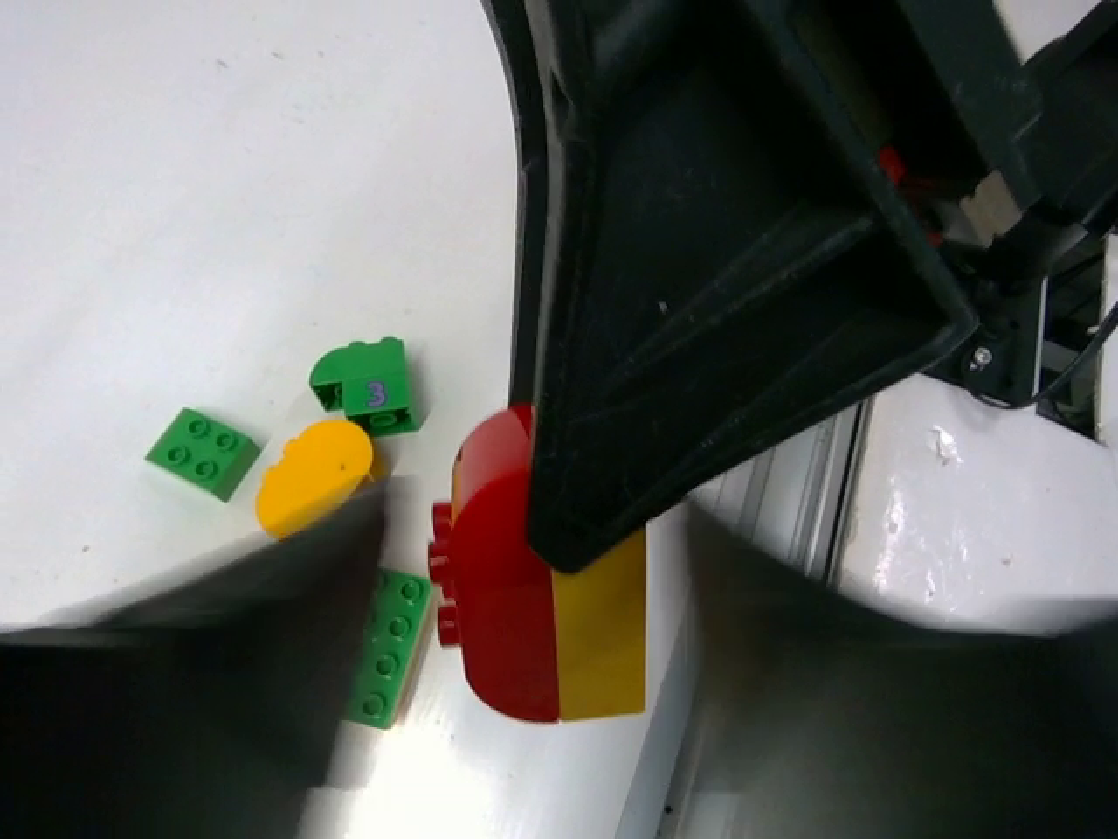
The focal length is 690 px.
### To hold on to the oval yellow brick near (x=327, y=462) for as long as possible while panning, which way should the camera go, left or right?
left

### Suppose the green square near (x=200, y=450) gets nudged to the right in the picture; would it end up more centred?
yes

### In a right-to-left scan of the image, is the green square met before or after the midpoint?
after

